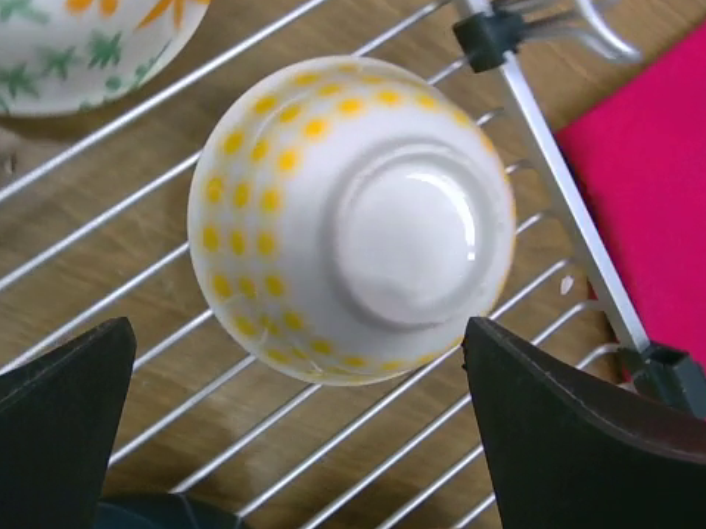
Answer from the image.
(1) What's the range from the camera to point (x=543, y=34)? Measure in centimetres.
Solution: 18.9
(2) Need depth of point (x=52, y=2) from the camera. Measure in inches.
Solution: 5.3
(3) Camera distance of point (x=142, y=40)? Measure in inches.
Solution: 6.5
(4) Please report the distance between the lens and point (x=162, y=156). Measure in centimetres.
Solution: 23.1
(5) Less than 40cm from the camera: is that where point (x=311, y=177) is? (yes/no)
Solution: yes
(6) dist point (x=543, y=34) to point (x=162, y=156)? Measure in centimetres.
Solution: 14.8
